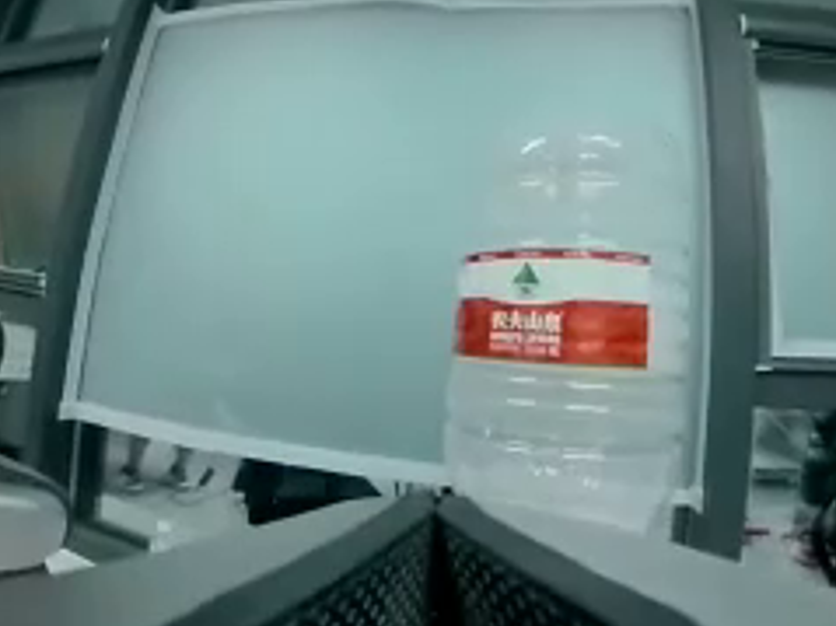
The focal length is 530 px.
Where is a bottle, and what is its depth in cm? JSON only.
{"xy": [564, 403], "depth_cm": 42.0}
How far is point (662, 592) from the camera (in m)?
0.061
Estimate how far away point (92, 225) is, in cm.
135.7
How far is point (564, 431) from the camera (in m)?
0.418
